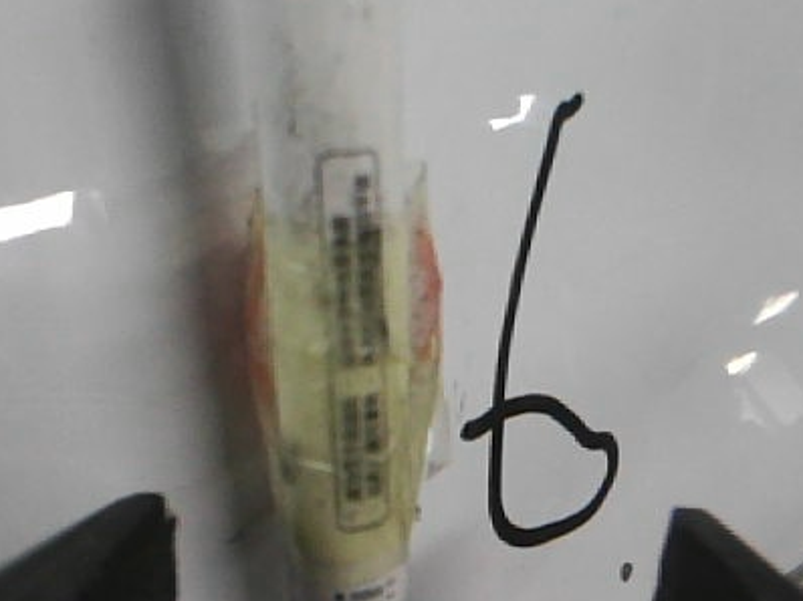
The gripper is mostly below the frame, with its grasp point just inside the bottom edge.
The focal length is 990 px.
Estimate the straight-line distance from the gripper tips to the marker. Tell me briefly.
Estimated at 0.038 m.
